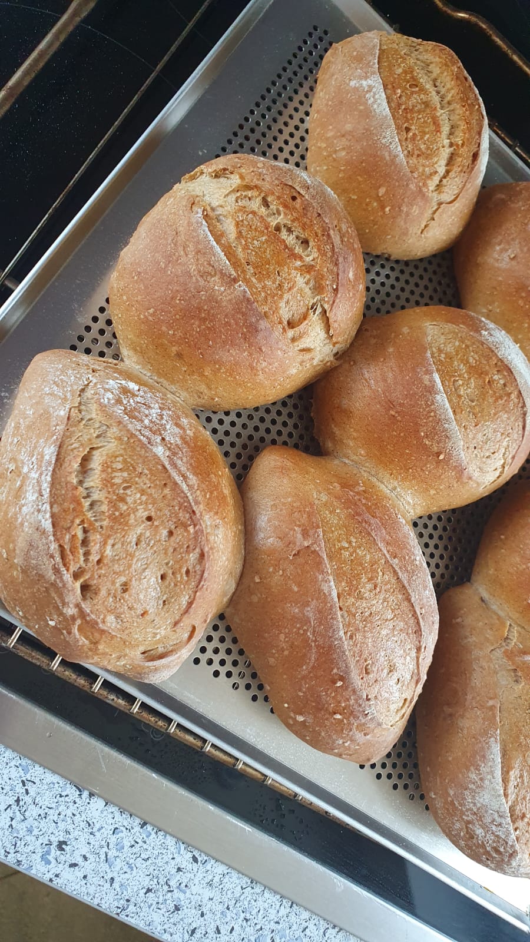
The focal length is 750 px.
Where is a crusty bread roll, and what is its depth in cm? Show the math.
Location: (332, 602)
Opposite edges: (298, 452), (366, 760)
Size in the image = √((366 − 298)² + (760 − 452)²) = 315 px
Real size ≈ 11.8 cm
Distance = focal length × real size / size in the image = 750 × 11.8 / 315 = 28.1 cm
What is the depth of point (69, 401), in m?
0.245
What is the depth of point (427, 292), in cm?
35.0
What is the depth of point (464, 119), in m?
0.309
